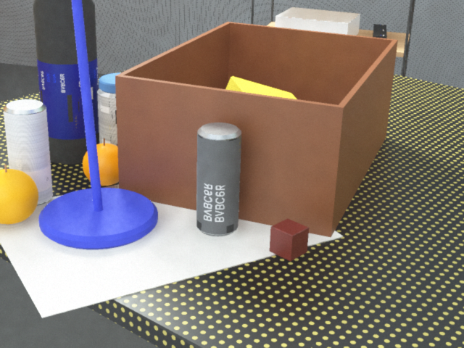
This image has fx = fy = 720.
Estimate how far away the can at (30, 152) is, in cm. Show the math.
Physical span ≈ 5.1 cm
Edge pixels: (8, 154), (49, 151)
Span in the image = √((49 − 8)² + (154 − 151)²) = 41 px
Depth = focal length × physical span / span in the image = 720 × 5.1 / 41 = 89.6 cm
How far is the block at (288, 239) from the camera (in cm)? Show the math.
Physical span ≈ 4.8 cm
Edge pixels: (287, 259), (290, 220)
Span in the image = √((290 − 287)² + (259 − 220)²) = 39 px
Depth = focal length × physical span / span in the image = 720 × 4.8 / 39 = 88.6 cm
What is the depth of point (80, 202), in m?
0.925
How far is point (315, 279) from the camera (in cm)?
80.6
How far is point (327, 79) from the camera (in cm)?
123.4
